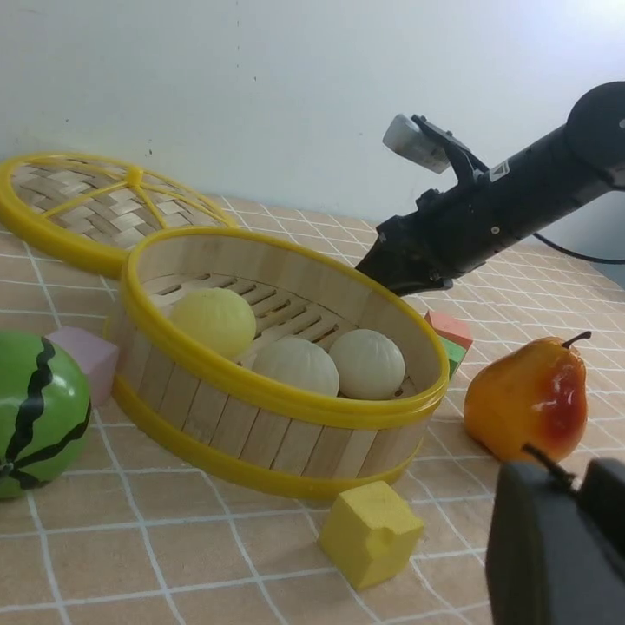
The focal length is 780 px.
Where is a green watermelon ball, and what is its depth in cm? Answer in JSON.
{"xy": [3, 396], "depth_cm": 33.4}
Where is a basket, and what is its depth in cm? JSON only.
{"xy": [288, 441], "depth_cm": 42.6}
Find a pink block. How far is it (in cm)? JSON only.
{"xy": [92, 350], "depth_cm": 44.0}
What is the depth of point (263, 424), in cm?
42.1
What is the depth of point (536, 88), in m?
0.994
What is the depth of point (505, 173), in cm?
55.4
